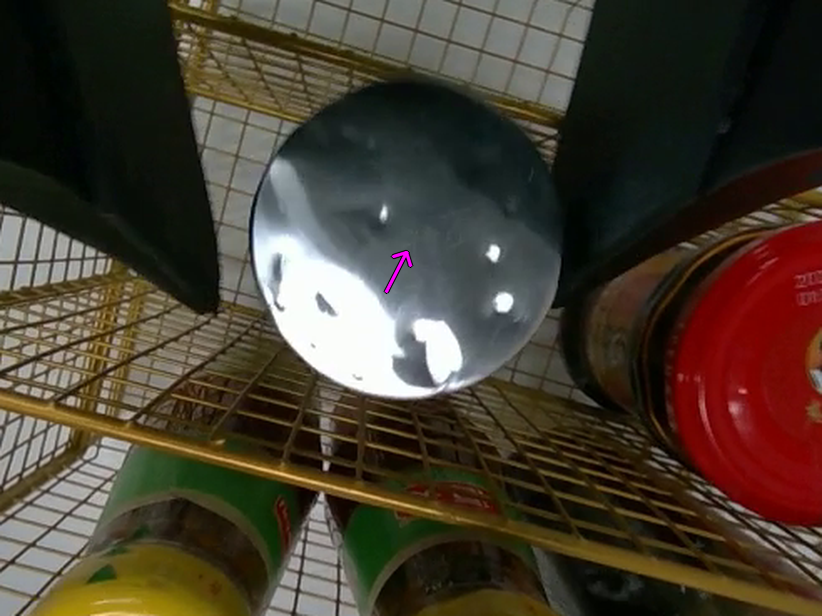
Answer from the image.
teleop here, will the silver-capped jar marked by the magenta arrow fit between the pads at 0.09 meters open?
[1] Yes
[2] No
1
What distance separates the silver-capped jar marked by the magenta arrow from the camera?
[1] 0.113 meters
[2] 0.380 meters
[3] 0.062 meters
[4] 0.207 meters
1
